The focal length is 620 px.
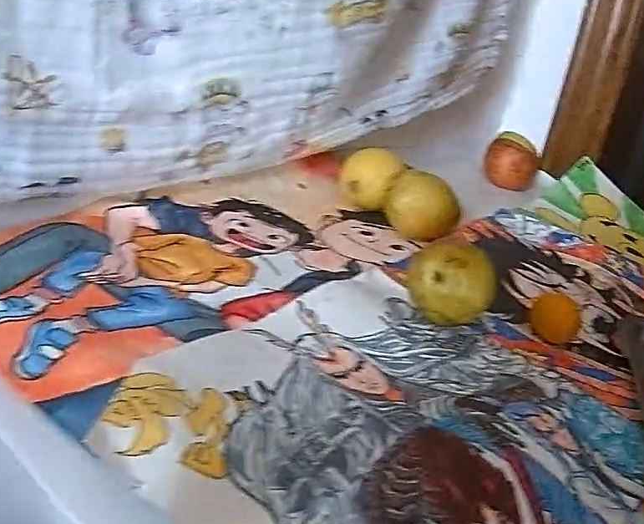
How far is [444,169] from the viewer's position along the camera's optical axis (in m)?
0.709

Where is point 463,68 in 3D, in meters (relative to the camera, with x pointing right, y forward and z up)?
(0.146, 0.618, 0.207)

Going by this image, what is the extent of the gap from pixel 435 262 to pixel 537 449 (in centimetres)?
12.0

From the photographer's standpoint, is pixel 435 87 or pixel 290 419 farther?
pixel 435 87

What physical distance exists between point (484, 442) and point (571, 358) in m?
0.148

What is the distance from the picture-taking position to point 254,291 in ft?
1.151

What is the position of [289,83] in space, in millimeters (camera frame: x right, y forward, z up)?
(-21, 430, 128)

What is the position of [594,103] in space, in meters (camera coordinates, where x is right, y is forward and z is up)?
(0.347, 0.734, 0.221)

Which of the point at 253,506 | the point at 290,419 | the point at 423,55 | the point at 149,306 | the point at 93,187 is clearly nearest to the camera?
the point at 253,506

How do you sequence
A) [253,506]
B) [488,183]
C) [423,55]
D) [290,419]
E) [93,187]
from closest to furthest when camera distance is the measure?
[253,506] < [290,419] < [93,187] < [423,55] < [488,183]

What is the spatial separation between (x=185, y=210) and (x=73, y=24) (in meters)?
0.164

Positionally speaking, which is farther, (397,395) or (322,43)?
(322,43)

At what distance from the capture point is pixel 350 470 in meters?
0.223

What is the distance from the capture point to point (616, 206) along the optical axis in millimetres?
726

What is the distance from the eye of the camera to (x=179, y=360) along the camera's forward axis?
0.264 meters

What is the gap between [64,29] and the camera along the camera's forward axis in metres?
0.288

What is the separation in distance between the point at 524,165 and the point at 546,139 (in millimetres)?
112

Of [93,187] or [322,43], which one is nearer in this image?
[93,187]

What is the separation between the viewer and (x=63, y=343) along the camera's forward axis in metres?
0.258

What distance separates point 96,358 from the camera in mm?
254

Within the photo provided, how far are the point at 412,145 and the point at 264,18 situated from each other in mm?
310

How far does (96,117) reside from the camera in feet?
1.059

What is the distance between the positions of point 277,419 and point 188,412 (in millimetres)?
37
